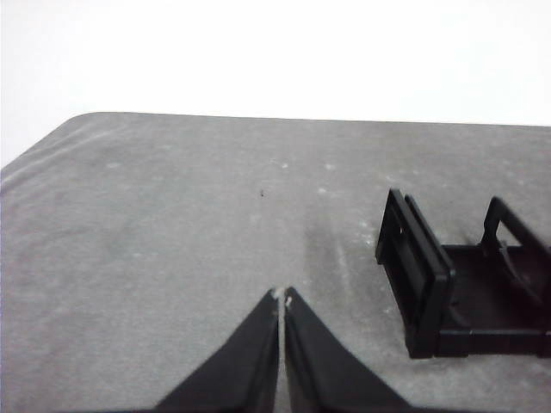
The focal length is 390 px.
[request] Tell me how far it is between pixel <116, 118> and pixel <157, 88>. [cm]
[reply] 9 cm
[request] Guess how far pixel <140, 329> is from the lens. [cm]
[reply] 30 cm
[request] Pixel <416, 265> is how far from pixel <31, 171> in cm?
[reply] 50 cm
[request] What's the depth of pixel <157, 88> in this frame in cm?
[reply] 70 cm
[request] Range to pixel <376, 253> in cm?
[reply] 39 cm
